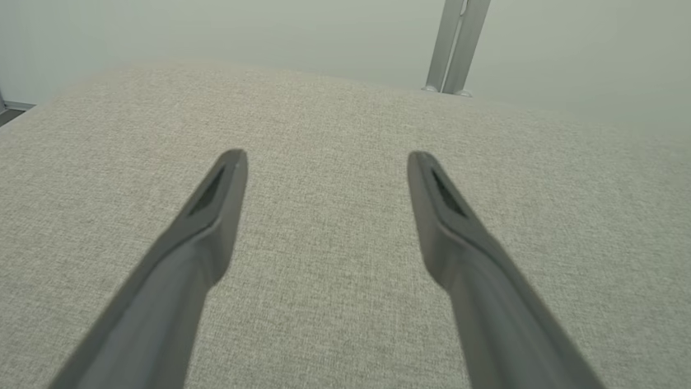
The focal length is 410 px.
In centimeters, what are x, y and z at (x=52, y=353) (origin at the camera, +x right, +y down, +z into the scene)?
(-14.2, 7.8, 19.1)

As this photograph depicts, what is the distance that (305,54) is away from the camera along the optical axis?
0.78 metres

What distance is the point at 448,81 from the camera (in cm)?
79.1

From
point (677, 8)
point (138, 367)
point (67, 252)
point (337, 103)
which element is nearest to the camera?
point (138, 367)

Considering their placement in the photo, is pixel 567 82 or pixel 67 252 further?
pixel 567 82

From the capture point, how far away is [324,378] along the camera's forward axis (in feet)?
0.66

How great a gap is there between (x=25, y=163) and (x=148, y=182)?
108 millimetres

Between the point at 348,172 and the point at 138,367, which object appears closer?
the point at 138,367

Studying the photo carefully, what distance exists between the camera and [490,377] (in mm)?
68

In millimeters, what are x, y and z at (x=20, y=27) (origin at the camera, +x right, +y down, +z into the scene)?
(-725, -367, 785)

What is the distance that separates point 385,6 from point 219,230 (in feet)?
2.37

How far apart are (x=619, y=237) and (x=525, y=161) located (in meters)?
0.09

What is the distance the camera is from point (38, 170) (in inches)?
11.16

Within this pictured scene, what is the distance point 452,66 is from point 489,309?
77.0 centimetres

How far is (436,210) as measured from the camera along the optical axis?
89mm

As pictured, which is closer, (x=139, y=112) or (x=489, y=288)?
(x=489, y=288)

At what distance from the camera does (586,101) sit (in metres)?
0.79

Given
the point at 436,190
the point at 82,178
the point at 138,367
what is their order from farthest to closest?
the point at 82,178
the point at 436,190
the point at 138,367

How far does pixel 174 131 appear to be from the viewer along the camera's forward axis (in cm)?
33.3

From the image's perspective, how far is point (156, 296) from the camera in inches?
2.61

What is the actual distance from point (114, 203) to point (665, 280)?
0.36 m

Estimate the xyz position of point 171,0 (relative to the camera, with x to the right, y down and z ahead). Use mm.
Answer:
(-343, -385, 726)

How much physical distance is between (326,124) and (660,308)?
0.27 m
